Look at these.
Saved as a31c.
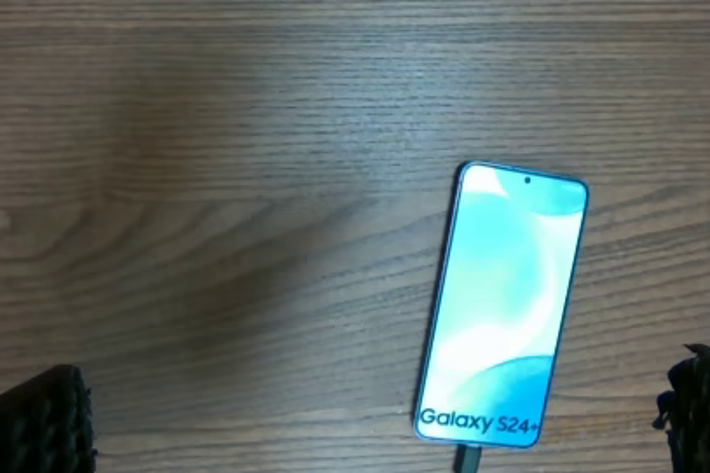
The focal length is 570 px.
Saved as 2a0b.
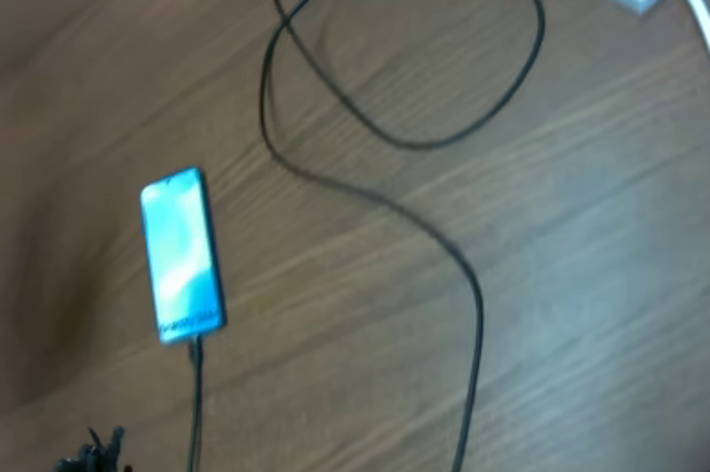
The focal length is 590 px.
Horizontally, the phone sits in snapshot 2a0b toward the left.
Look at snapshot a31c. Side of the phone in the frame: right.
